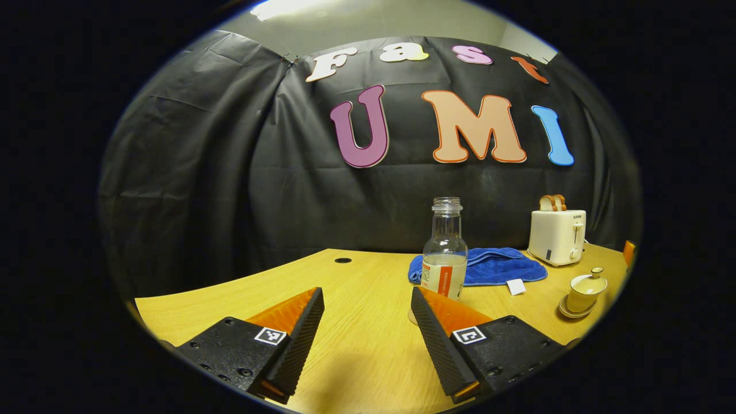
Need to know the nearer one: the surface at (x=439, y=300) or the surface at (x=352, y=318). The surface at (x=439, y=300).
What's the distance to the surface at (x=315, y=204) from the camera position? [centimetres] 69.2 cm.
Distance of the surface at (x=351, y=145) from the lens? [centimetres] 61.2 cm.
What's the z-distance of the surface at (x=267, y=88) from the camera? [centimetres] 61.0 cm.
